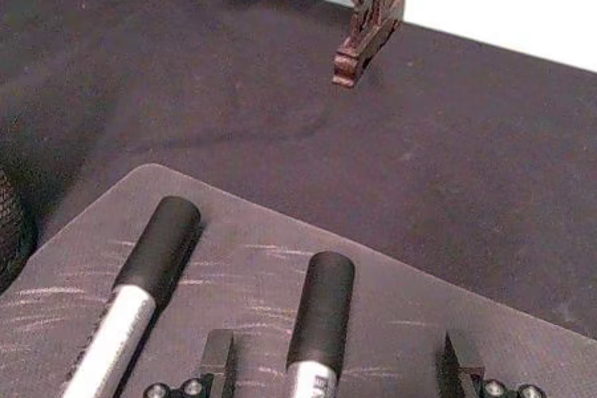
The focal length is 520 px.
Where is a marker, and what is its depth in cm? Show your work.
Location: (142, 289)
Edges: (86, 345), (126, 366)
Size in pixels = sqrt((126 - 86)^2 + (366 - 345)^2) = 45 px
True size ≈ 1.5 cm
Distance from the camera = focal length * true size / size in pixels = 520 * 1.5 / 45 = 17.3 cm
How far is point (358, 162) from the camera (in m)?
0.27
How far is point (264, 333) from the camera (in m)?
0.20
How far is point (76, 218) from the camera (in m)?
0.23
